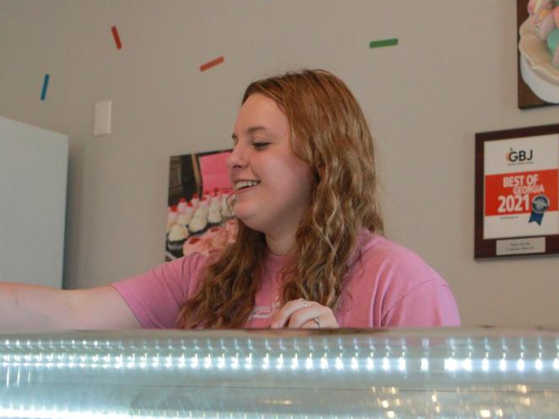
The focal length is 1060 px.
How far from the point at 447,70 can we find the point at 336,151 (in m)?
1.17

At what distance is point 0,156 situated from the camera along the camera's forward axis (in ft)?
12.1

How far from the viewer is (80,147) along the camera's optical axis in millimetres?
3993

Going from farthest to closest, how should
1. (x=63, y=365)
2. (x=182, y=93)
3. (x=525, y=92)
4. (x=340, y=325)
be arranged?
(x=182, y=93), (x=525, y=92), (x=340, y=325), (x=63, y=365)

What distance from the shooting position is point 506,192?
3.00 meters

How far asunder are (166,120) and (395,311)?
2.01 meters

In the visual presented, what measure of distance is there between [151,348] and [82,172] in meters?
2.70

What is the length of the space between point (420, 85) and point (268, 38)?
0.63 m

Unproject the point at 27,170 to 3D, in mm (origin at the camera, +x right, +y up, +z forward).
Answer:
(-894, 139, 3775)

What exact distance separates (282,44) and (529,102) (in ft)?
3.05

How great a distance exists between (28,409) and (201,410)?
0.98 ft

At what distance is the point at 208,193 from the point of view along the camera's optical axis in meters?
3.59

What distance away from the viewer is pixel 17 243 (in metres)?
3.69

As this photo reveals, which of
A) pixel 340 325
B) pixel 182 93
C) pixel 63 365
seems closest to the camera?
pixel 63 365

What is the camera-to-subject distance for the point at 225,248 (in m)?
2.28

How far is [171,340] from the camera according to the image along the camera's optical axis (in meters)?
1.30

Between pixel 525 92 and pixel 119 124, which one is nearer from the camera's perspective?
pixel 525 92

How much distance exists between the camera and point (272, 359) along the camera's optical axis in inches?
51.7

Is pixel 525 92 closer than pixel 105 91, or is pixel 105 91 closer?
pixel 525 92

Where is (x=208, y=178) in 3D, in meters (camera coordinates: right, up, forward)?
(-0.24, 0.11, 3.61)

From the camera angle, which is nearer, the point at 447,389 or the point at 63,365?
the point at 447,389

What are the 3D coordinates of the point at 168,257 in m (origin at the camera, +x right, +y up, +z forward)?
(-0.38, -0.16, 3.64)

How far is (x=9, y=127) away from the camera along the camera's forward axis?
3742mm
